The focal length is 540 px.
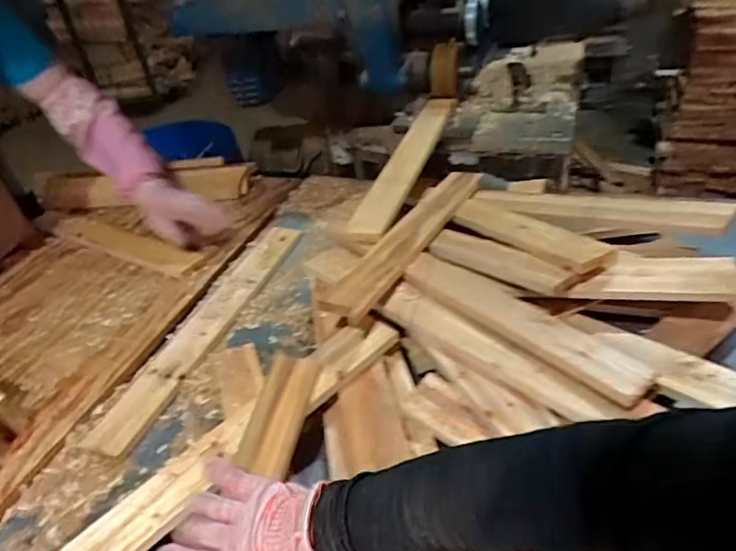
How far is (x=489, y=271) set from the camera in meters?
0.74

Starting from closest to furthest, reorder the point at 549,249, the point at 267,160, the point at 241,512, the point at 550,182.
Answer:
the point at 241,512 → the point at 549,249 → the point at 550,182 → the point at 267,160

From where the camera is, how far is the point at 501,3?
4.852 feet

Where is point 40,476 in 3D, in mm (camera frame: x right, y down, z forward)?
(-389, 239, 640)

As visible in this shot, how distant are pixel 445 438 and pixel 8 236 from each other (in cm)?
97.5

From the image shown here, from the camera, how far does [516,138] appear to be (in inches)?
41.93

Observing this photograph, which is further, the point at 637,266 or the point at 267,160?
the point at 267,160

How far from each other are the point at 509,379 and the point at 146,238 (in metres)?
0.75

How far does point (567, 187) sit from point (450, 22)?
0.78 meters

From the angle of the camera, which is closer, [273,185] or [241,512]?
[241,512]

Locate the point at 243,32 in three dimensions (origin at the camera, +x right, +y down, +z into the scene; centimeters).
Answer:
(-29.2, -57.2, 126.3)

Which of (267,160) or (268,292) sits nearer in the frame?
(268,292)

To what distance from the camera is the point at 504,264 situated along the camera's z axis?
740mm

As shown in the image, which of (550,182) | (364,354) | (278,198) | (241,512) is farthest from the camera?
(278,198)

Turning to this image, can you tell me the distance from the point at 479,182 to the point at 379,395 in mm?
537

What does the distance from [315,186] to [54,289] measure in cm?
54.7

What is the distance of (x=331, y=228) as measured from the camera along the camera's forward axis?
851 mm

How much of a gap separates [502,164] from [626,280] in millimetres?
458

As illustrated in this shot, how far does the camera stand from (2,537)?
59.6cm

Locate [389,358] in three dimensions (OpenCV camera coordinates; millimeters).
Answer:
(27, 105, 681)

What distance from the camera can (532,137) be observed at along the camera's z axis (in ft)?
3.43

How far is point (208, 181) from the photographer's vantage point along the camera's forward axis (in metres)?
1.22

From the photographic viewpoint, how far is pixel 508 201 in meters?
0.92
